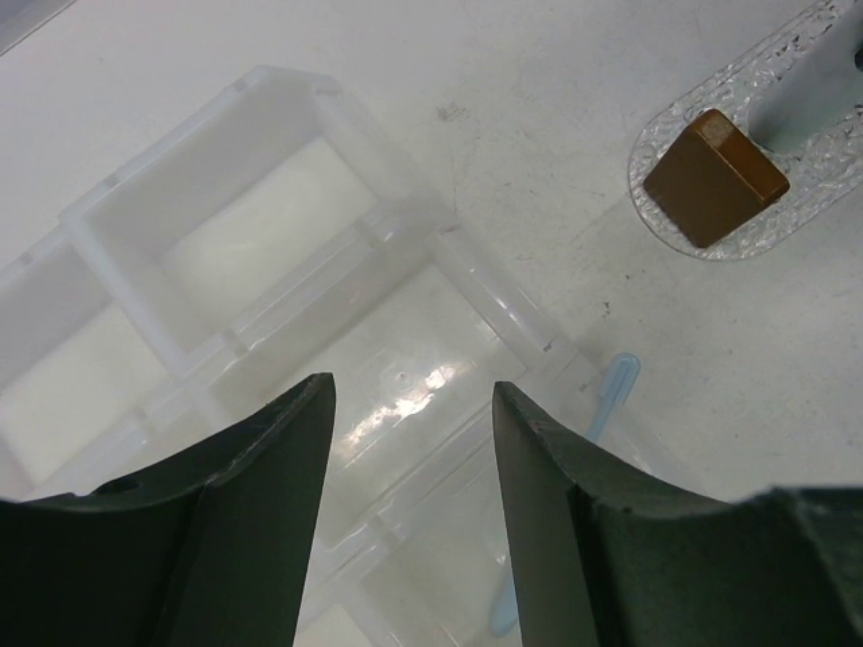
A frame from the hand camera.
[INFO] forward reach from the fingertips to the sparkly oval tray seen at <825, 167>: 8.9 inches
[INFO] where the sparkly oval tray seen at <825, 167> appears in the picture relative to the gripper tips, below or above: above
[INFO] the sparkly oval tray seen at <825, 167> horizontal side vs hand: right
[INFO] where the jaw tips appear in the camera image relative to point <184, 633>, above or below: above
